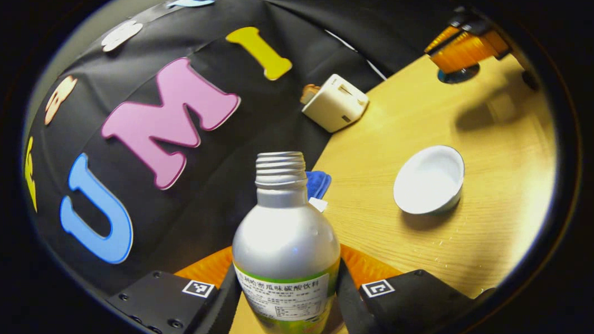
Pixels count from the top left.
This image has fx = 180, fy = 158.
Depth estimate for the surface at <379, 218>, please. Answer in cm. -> Approx. 22.4 centimeters.
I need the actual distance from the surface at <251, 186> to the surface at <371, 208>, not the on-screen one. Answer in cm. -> Approx. 34.9 centimeters.
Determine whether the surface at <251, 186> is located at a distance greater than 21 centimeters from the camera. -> Yes.
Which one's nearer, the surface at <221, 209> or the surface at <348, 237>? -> The surface at <348, 237>.
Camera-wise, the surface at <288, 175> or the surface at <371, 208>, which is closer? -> The surface at <288, 175>.
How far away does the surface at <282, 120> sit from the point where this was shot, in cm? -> Approx. 56.9 centimeters.
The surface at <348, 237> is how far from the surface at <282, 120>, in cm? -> Approx. 45.4 centimeters.
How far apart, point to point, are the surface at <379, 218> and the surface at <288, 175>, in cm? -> Approx. 20.2 centimeters.
